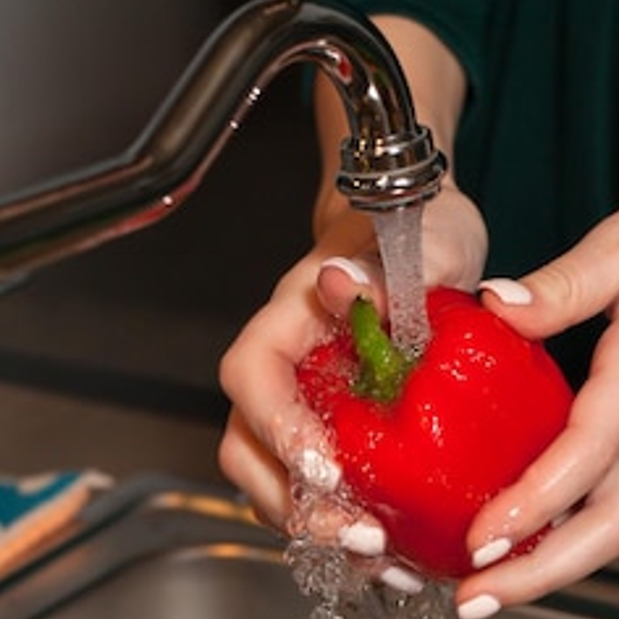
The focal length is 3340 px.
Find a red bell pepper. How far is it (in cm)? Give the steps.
Position in the image: (434, 420)
Endpoints: (413, 565), (452, 289)
Size in the image = √((452 - 413)² + (565 - 289)²) = 279 px
True size ≈ 8.3 cm
Distance = focal length × true size / size in the image = 3340 × 8.3 / 279 = 99.4 cm
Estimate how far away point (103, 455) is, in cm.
141.4
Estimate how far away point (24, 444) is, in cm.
143.5
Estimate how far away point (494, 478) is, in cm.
99.8
